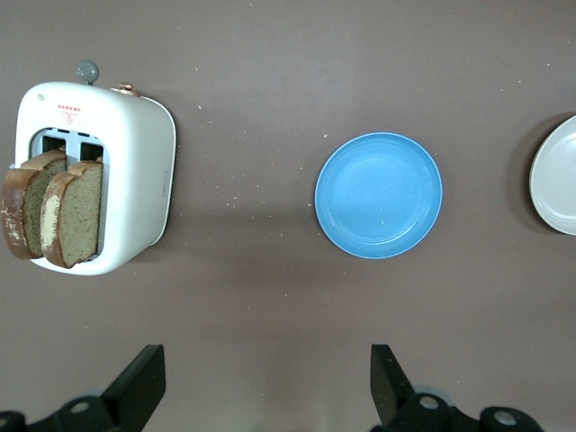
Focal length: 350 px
Question: How much approach distance remains between the fingertips and the blue plate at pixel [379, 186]?
Answer: 40.0 centimeters

Question: How much approach distance remains between the fingertips and the slice at pixel [70, 206]?
Answer: 18.7 centimeters

Question: How much approach distance remains between the fingertips and the white toaster?
Answer: 22.9 centimeters

Question: Estimate the sideways and vertical offset of the white toaster from the gripper's line of sight.
Answer: left 18.3 centimeters and up 14.6 centimeters

